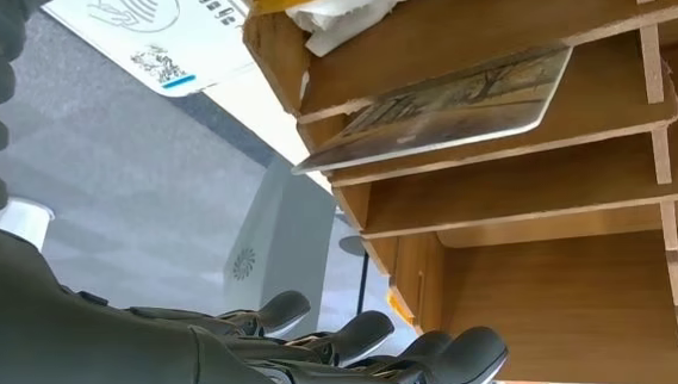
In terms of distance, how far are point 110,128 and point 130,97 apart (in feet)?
0.742

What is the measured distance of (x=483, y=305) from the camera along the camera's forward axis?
230 mm

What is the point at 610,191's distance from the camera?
150 millimetres

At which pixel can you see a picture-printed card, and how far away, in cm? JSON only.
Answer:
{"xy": [439, 107], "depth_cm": 12.0}

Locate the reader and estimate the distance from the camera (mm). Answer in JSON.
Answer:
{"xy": [142, 5], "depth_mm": 201}

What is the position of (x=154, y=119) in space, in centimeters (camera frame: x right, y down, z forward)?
(-57.1, -22.2, 167.0)

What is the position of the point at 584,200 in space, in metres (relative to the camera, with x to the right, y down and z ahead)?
(0.071, 0.003, 0.153)

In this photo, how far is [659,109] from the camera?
0.419 ft

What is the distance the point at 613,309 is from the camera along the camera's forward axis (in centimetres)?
20.1

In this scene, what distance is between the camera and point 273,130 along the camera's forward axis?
0.321 m

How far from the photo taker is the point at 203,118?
5.339ft

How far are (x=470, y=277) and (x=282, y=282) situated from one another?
108.3 cm

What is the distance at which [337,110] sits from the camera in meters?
0.160

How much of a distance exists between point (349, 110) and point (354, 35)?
0.025 metres

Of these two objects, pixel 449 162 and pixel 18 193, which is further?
pixel 18 193

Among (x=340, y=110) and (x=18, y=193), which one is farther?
(x=18, y=193)

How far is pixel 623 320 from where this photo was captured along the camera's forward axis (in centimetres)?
19.7

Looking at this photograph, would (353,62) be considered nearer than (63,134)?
Yes

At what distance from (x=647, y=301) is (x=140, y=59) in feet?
0.745
